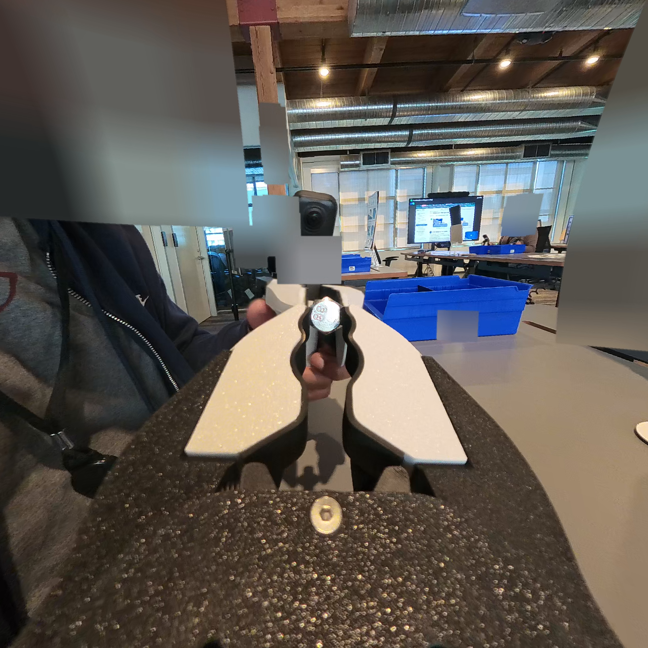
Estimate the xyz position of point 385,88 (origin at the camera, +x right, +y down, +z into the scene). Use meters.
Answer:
(1.007, -3.868, 4.467)

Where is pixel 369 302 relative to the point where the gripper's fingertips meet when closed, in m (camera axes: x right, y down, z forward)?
(0.116, -0.048, 0.551)

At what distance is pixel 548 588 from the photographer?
4.5 cm

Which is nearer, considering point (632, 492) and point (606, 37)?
point (632, 492)

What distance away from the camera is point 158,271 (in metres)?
2.825

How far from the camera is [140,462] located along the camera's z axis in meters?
0.060

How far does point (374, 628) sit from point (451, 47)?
5.313 metres

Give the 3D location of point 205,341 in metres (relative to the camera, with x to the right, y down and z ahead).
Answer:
(-0.184, 0.026, 0.420)

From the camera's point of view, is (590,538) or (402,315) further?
(402,315)

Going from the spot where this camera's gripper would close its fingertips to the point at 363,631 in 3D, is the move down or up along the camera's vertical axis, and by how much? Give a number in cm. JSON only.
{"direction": "down", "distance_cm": 5.1}

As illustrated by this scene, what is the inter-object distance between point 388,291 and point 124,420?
1.958 ft

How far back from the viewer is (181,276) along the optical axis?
11.041 feet

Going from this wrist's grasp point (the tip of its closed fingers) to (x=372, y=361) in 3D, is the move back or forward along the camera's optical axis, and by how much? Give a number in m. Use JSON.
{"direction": "back", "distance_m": 0.052}

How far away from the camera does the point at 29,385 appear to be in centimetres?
19.5

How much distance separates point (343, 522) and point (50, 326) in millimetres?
279

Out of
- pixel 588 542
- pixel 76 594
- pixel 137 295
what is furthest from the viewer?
pixel 137 295

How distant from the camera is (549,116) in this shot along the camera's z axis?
14.911 feet

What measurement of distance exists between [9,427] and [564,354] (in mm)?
670

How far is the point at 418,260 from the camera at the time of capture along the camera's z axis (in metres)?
4.619

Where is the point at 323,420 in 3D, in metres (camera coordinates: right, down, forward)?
(-0.001, 0.114, 0.322)

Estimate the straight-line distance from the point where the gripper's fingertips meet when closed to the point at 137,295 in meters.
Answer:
0.299

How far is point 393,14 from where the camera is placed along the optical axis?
203.8cm

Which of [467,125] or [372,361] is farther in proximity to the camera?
[467,125]

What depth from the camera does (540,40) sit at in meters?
2.618

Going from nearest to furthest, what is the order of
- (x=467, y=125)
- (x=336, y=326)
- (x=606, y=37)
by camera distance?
(x=336, y=326)
(x=606, y=37)
(x=467, y=125)

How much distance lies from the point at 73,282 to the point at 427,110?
5319 mm

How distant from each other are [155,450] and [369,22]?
3121 mm
